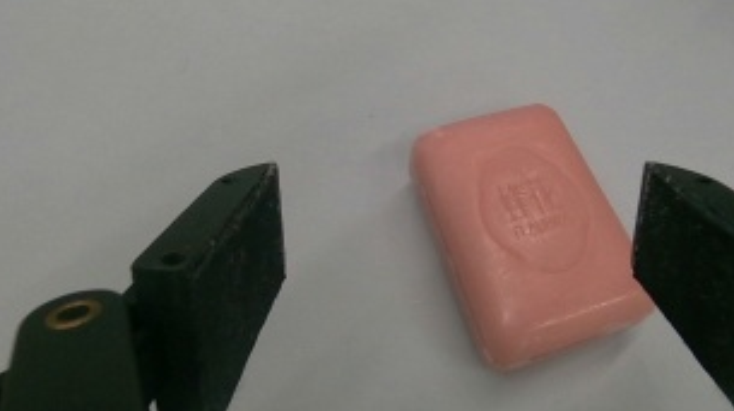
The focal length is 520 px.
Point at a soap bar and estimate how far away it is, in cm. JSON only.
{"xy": [523, 219], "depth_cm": 15.4}
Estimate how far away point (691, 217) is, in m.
0.083
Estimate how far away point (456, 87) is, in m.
0.215
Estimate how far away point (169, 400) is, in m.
0.069
